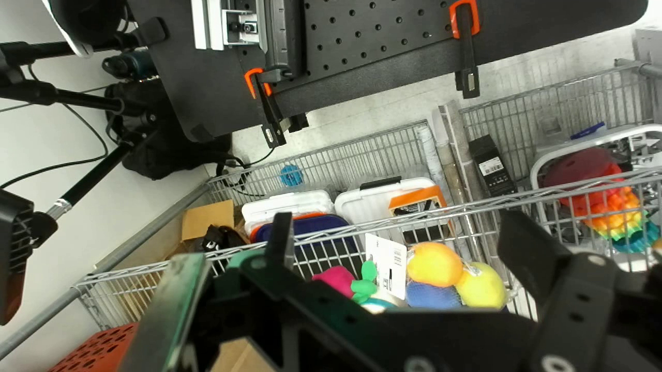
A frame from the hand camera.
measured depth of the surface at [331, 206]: 111 centimetres
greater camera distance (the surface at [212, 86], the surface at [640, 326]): the surface at [212, 86]
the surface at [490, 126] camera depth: 112 centimetres
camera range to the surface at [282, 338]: 10 centimetres
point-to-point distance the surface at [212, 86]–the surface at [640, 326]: 54 centimetres
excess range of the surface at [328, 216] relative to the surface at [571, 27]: 68 centimetres
